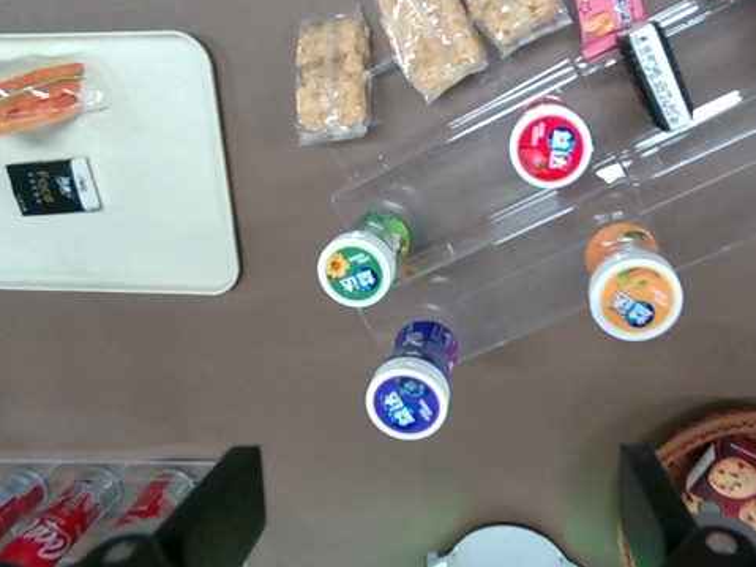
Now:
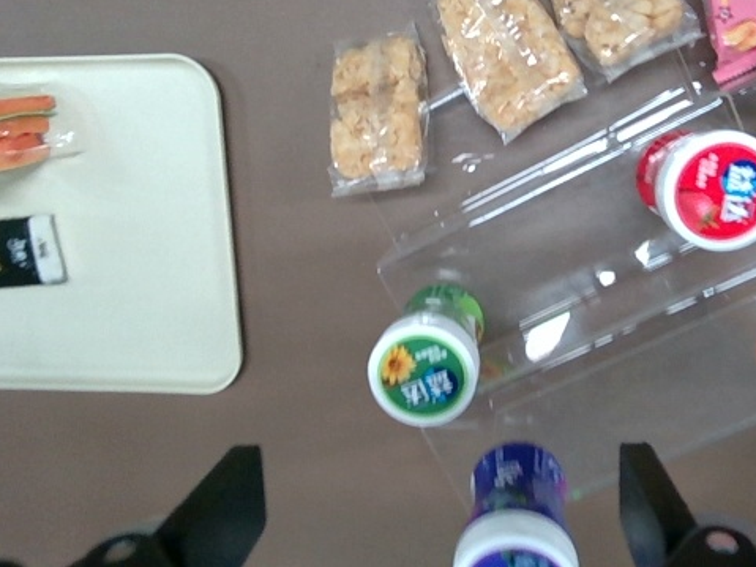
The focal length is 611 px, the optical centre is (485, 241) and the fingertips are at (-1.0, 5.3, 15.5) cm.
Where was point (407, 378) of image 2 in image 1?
[344, 274]
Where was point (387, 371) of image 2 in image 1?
[330, 270]
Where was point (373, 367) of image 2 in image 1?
[321, 267]
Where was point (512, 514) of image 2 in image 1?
[405, 358]
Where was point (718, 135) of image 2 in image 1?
[547, 109]
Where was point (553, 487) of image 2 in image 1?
[443, 348]
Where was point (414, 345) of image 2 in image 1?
[347, 251]
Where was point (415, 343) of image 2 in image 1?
[348, 250]
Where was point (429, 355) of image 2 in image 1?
[357, 259]
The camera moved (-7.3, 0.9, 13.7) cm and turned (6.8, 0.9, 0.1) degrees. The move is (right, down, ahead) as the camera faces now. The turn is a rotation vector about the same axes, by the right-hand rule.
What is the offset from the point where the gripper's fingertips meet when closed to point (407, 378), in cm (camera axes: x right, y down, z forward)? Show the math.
In image 1: (344, 274)
Lens distortion: small
With the camera's turn undone = (344, 274) rotated by (-6.8, -0.9, -0.1) degrees = (332, 348)
Parallax in x = 332 - 407 = -75 px
Pixels from centre = 332 - 485 = -153 px
Depth = (focal length * move right - pixels from centre * move ahead) / parallax = (611 * (-7.3) - (-153) * 13.7) / (-75) = (-4460.3 - (-2096.1)) / (-75) = -2364.2 / (-75) = 31.5 cm
Right of the camera = (x - centre x) * depth / focal length = (407 - 485) * 31.5 / 611 = -4.0 cm
Down from the camera = (y - centre y) * depth / focal length = (378 - 241) * 31.5 / 611 = 7.1 cm
From the fingertips = (right, down, depth) - fingertips = (-4.0, 7.1, 31.5) - (-1.0, 5.3, 15.5) = (-3.0, 1.8, 16.0) cm
Is that point where the fingertips would close? no
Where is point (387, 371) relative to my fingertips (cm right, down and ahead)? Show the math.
In image 1: (330, 270)
Lens distortion: small
With the camera's turn undone = (330, 270) rotated by (-6.8, -0.9, -0.1) degrees = (318, 344)
Parallax in x = 318 - 387 = -69 px
Pixels from centre = 318 - 485 = -167 px
Depth = (focal length * move right - pixels from centre * move ahead) / parallax = (611 * (-7.3) - (-167) * 13.7) / (-69) = (-4460.3 - (-2287.9)) / (-69) = -2172.4 / (-69) = 31.5 cm
Right of the camera = (x - centre x) * depth / focal length = (387 - 485) * 31.5 / 611 = -5.1 cm
Down from the camera = (y - centre y) * depth / focal length = (371 - 241) * 31.5 / 611 = 6.7 cm
From the fingertips = (right, down, depth) - fingertips = (-5.1, 6.7, 31.5) - (-1.0, 5.3, 15.5) = (-4.1, 1.4, 16.0) cm
Is that point where the fingertips would close? no
